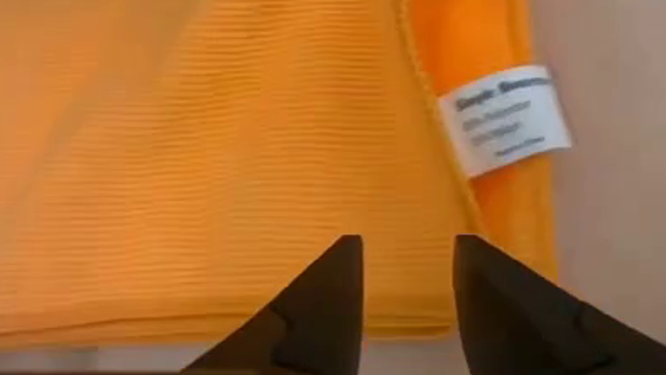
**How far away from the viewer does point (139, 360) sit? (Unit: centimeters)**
Roughly 16.6 centimeters from the viewpoint.

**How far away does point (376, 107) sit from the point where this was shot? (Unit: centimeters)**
I'd estimate 15.1 centimeters.

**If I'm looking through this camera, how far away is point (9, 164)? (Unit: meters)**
Estimated at 0.179 meters.

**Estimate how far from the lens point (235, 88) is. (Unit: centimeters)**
16.3 centimeters.

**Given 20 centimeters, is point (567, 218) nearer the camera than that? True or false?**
true

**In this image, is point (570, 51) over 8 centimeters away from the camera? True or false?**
true

